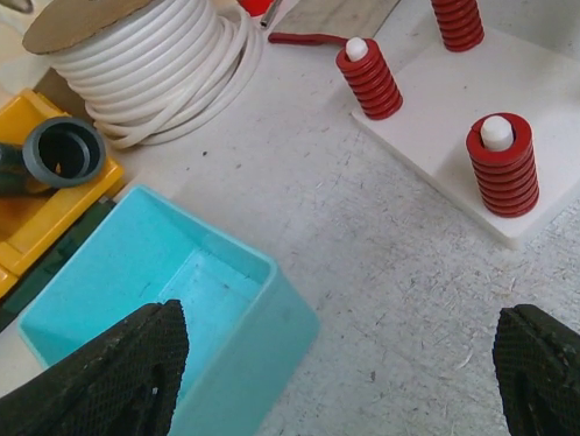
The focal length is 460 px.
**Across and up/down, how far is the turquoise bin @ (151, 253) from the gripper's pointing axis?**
The sideways and vertical offset from the gripper's axis to the turquoise bin @ (151, 253) is 132 millimetres to the left and 112 millimetres down.

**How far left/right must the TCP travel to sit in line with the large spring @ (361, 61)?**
9 millimetres to the right to line up with the large spring @ (361, 61).

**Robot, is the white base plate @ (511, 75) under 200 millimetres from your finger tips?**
nope

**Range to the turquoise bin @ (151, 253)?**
Close to 309 millimetres.

